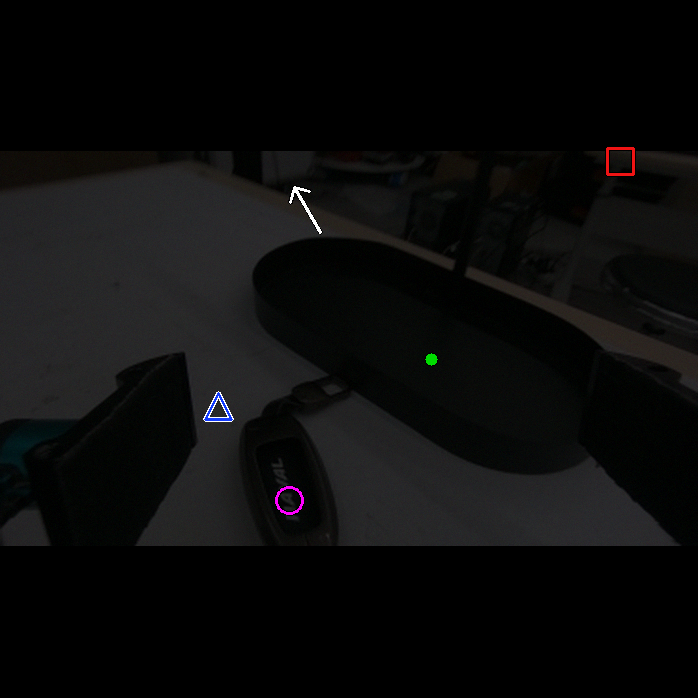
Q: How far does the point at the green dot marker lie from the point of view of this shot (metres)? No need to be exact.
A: It's 0.31 meters away.
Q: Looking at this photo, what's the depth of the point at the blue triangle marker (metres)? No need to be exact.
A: The point at the blue triangle marker sits about 0.26 meters away.
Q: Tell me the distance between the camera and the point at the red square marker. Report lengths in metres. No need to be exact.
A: About 1.17 meters.
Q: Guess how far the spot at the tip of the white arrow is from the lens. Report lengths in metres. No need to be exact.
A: The spot at the tip of the white arrow sits about 2.72 meters away.
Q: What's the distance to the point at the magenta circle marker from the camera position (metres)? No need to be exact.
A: About 0.20 meters from the camera.
